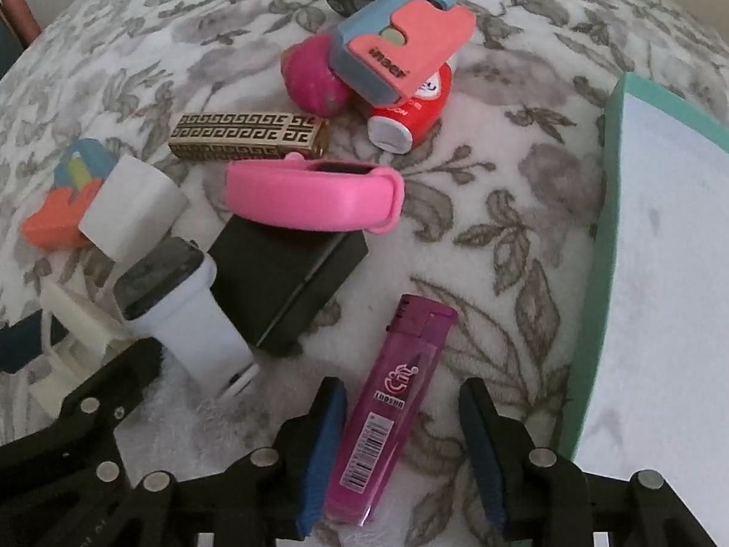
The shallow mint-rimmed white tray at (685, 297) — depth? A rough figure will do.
5 inches.

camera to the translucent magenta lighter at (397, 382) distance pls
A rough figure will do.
5 inches.

